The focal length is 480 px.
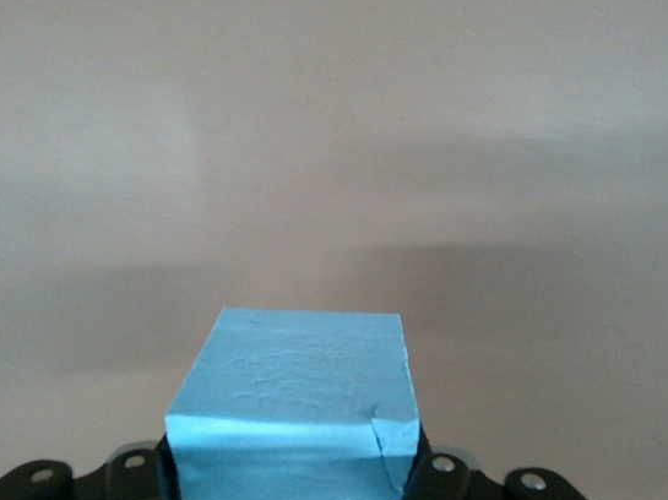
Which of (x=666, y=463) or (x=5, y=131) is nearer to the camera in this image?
(x=5, y=131)

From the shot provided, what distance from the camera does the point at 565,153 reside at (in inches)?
12.31

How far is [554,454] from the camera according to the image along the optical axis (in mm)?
356

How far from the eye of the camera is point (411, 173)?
313mm

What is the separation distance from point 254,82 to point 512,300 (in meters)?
0.227

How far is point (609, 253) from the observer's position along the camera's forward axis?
326 millimetres

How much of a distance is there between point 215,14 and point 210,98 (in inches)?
1.98

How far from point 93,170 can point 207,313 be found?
0.392 ft

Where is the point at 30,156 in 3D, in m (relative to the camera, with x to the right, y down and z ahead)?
(-0.197, -0.061, 0.305)

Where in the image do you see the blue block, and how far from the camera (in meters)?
[293, 417], 0.112 meters

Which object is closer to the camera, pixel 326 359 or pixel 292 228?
pixel 326 359

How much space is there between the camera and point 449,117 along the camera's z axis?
307mm

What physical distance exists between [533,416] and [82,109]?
0.377 m

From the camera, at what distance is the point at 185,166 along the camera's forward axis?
30.9 cm

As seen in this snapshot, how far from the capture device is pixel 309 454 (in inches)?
4.41

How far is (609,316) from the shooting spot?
335 millimetres

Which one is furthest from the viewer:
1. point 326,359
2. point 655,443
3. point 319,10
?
point 655,443

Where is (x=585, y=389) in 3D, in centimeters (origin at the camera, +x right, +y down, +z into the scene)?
(18.5, 10.2, 34.6)
